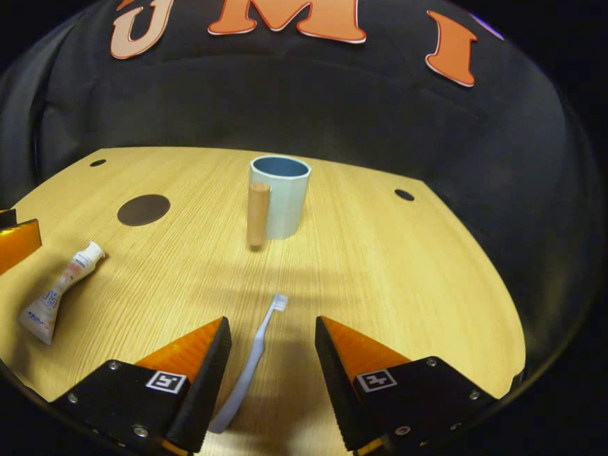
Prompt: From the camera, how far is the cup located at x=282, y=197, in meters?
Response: About 0.242 meters.

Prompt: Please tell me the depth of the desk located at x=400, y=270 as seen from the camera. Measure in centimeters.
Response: About 27.5 centimeters.

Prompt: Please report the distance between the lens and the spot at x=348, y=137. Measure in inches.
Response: About 19.5 inches.

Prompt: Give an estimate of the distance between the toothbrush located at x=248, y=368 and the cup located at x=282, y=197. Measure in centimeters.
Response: About 19.6 centimeters.

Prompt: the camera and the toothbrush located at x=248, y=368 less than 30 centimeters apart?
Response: Yes.

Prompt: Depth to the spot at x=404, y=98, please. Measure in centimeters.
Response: About 38.9 centimeters.

